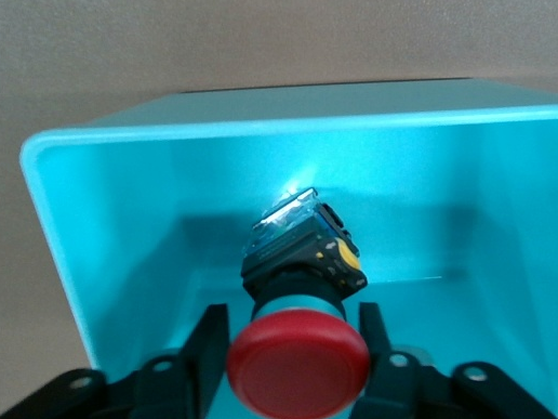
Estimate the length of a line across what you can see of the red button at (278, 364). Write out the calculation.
Actual size ≈ 3.8 cm
Edges: (226, 364), (369, 364)
Size in the image = 369 - 226 = 143 px
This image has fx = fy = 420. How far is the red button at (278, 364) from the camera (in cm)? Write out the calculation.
Depth = focal length · actual size / size in the image = 420 · 3.8 / 143 = 11.2 cm
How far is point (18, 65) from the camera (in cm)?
15.2
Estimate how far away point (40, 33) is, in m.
0.148
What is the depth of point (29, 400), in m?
0.100
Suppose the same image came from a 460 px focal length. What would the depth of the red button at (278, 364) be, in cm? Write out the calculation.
Depth = focal length · actual size / size in the image = 460 · 3.8 / 143 = 12.2 cm
